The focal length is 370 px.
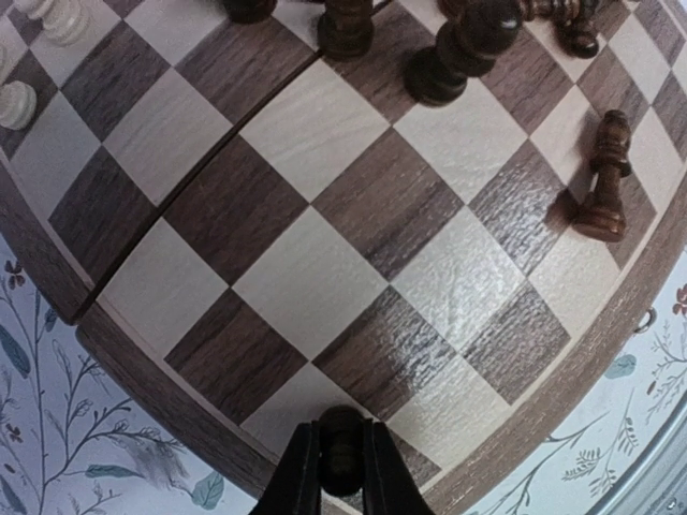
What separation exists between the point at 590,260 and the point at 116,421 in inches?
7.43

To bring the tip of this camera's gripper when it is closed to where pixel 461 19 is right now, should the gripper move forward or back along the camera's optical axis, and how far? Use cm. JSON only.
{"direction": "back", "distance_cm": 3.3}

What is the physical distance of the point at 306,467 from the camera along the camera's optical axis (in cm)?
6.9

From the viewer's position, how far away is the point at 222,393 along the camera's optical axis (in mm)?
96

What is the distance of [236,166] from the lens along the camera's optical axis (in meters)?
0.09

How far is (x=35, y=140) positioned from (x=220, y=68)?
0.07m

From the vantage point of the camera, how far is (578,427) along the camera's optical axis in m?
0.13

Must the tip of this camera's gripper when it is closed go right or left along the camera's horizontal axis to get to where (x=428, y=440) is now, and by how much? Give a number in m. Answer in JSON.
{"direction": "right", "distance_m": 0.027}

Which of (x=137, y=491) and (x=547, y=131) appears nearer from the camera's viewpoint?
(x=547, y=131)

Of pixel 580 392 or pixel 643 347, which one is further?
pixel 643 347

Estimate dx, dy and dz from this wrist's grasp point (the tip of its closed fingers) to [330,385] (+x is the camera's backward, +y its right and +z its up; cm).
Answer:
(-0.5, -0.3, 1.4)

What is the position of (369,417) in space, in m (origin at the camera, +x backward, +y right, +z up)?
(-0.100, 0.009, -0.049)

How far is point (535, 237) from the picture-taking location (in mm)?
99

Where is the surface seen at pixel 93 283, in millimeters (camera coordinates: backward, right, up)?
(-92, -73, -9)

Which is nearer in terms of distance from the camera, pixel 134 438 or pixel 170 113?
pixel 170 113

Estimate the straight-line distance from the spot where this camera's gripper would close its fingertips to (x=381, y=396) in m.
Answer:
0.02

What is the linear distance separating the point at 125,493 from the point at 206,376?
102 mm

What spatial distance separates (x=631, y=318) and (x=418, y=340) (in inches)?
3.41

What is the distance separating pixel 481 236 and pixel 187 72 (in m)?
0.10

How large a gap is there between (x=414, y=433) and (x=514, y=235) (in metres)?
0.07

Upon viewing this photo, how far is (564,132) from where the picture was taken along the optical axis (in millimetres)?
97

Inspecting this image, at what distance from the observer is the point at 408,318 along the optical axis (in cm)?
9.8

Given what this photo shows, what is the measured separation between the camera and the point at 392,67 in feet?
0.30

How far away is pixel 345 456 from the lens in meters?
0.08

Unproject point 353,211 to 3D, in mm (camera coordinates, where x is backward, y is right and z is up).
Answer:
(-95, 3, 10)
